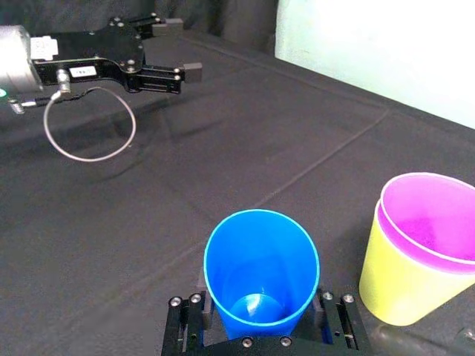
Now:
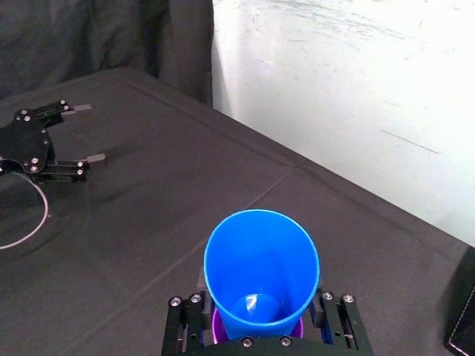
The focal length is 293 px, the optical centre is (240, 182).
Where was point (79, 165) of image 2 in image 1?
[176, 71]
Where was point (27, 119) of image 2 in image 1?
[120, 25]
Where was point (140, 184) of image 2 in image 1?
[220, 122]
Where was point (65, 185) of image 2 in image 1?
[142, 121]
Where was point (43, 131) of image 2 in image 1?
[137, 37]
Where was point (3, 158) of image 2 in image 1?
[100, 57]
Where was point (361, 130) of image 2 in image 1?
[447, 90]
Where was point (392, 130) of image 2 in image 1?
out of view
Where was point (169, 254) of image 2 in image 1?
[264, 183]
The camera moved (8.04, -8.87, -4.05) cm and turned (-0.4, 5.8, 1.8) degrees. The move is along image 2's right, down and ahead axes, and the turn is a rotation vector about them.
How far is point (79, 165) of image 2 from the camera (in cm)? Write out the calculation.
Match in image 1: (176, 71)
Lens distortion: small
Without the rotation = (176, 71) rotated by (0.4, -5.8, -1.8) degrees = (140, 68)
Shift in y = 68 − 165 = -97 px
Pixels from centre = 68 − 182 = -114 px
Depth = (focal length × move down − pixels from centre × move ahead) ÷ shift = (293 × (-8.87) − (-114) × (-4.05)) ÷ (-97) = (-2598.91 − 461.7) ÷ (-97) = -3060.61 ÷ (-97) = 31.6 cm
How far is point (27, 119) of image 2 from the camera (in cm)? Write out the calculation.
Match in image 1: (120, 25)
Lens distortion: small
Without the rotation = (120, 25) rotated by (0.4, -5.8, -1.8) degrees = (78, 19)
Shift in y = 19 − 119 = -100 px
Pixels from centre = 19 − 182 = -163 px
Depth = (focal length × move down − pixels from centre × move ahead) ÷ shift = (293 × (-8.87) − (-163) × (-4.05)) ÷ (-100) = (-2598.91 − 660.15) ÷ (-100) = -3259.06 ÷ (-100) = 32.6 cm
